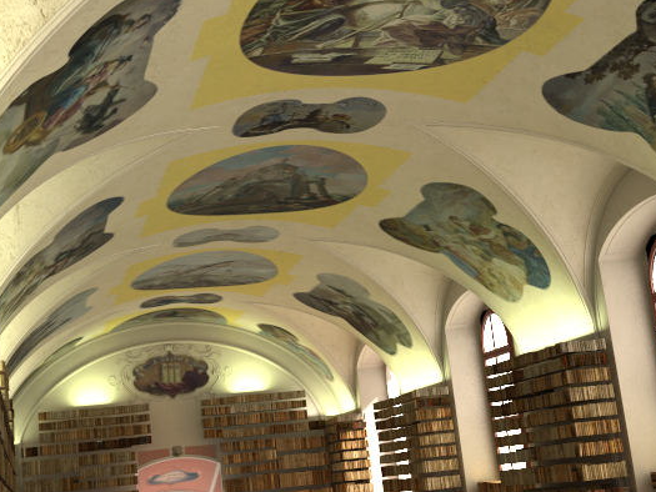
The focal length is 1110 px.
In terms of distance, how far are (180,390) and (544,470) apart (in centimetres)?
1726

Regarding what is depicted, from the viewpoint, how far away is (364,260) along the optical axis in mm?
26218

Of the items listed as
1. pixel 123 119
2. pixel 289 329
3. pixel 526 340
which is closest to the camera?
pixel 123 119

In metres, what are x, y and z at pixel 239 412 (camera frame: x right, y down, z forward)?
(-2.82, 5.29, 35.12)

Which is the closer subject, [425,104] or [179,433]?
[425,104]

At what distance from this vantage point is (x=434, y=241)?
22943 mm

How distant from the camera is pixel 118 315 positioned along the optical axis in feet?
107

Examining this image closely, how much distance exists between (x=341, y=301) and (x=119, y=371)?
371 inches

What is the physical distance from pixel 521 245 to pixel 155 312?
1599 centimetres

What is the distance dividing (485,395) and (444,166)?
9781 mm

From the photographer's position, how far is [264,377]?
36402 mm

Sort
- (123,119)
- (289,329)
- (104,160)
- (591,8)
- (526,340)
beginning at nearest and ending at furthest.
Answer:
1. (591,8)
2. (123,119)
3. (104,160)
4. (526,340)
5. (289,329)

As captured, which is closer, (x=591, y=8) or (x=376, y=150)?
(x=591, y=8)

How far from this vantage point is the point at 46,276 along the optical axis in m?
20.9

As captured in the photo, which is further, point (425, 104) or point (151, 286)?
point (151, 286)

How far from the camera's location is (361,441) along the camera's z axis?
34.5 meters

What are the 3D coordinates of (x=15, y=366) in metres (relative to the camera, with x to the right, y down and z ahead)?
(-7.94, 3.07, 27.89)

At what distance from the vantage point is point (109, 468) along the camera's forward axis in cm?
3364

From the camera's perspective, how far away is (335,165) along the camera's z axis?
20102 millimetres

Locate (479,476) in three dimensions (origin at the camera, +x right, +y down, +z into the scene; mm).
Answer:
(3652, 5583, 27049)

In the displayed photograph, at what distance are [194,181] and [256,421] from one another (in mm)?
16726

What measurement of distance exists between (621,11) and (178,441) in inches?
981

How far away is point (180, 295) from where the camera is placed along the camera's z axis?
3164 cm
